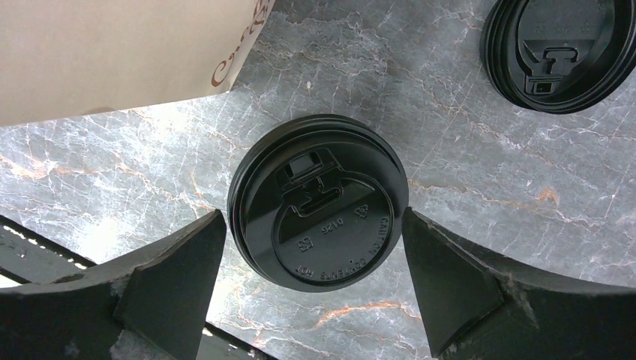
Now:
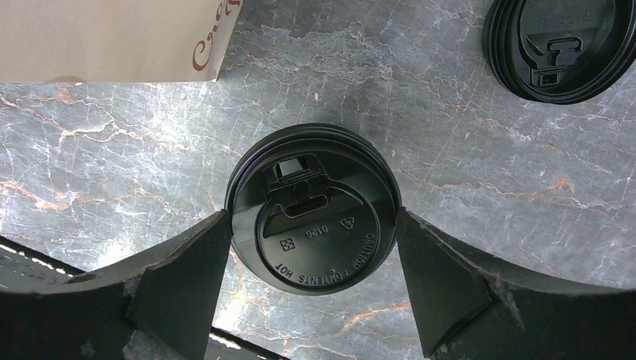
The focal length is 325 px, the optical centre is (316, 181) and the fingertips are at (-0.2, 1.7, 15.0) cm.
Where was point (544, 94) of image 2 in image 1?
[538, 103]
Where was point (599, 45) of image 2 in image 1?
[595, 57]
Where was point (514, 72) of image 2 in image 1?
[509, 78]
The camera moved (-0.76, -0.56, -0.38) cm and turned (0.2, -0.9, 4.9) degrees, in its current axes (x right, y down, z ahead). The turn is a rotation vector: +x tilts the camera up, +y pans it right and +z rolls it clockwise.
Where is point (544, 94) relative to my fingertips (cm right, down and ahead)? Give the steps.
Match in image 1: (538, 103)
Lens distortion: small
Corrected for the turn = (538, 103) rotated by (-0.2, 0.9, -4.9) degrees = (538, 84)
Shift in y = 84 - 94 = -10 px
Pixels from centre = 84 - 181 = -97 px
Depth = (focal length × move down - pixels from centre × move ahead) / shift = (325 × (-0.56) - (-97) × (-0.38)) / (-10) = (-182 - 36.86) / (-10) = -218.86 / (-10) = 21.9 cm
Right of the camera ≈ 15.6 cm
Down from the camera ≈ -5.9 cm
From the fingertips = (right, down, depth) - fingertips = (15.6, -5.9, 21.9) - (-0.2, 1.7, 15.0) = (15.8, -7.6, 6.9) cm
Would the fingertips close on that exact spot? no
